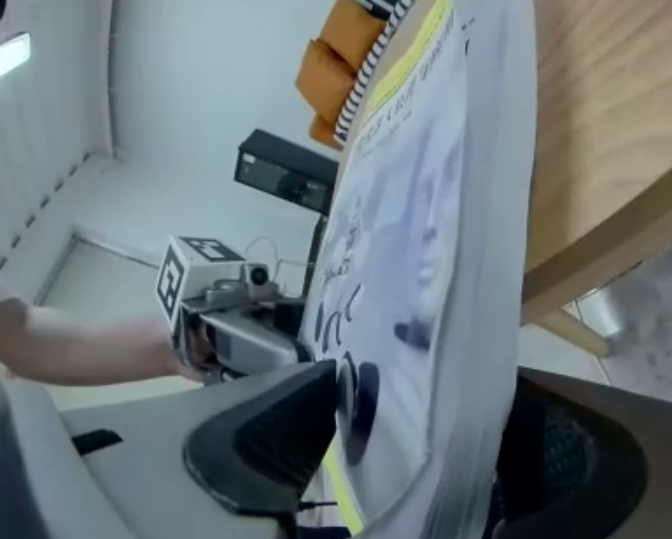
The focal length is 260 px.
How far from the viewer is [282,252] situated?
3.06m

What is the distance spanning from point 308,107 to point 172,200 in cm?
177.7

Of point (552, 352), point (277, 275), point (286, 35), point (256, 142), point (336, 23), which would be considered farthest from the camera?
point (277, 275)

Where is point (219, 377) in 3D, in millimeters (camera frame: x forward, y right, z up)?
(227, -103, -93)

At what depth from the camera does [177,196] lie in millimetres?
2811

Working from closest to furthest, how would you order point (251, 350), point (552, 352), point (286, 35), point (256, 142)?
point (251, 350) < point (552, 352) < point (286, 35) < point (256, 142)

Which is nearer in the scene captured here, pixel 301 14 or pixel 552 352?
pixel 552 352

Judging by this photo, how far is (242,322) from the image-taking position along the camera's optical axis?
20.5cm

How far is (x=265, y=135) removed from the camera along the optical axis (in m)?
2.37

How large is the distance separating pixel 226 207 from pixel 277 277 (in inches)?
41.41

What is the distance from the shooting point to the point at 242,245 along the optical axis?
2829mm

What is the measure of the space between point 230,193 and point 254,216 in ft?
1.32

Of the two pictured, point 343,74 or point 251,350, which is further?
point 343,74

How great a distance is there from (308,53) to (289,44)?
0.883 feet

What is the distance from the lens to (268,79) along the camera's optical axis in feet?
6.49

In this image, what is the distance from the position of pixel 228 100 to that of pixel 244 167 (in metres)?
0.65

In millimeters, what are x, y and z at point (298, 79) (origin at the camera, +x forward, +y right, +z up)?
(1786, -360, 1434)

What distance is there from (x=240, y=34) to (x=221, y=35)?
17.3cm

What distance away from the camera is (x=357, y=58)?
146.9 centimetres

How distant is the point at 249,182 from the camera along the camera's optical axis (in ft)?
8.00

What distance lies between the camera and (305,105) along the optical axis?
84.51 inches

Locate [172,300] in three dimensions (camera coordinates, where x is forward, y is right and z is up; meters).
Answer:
(0.223, -0.141, -0.028)

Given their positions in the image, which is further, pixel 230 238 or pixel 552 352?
pixel 230 238
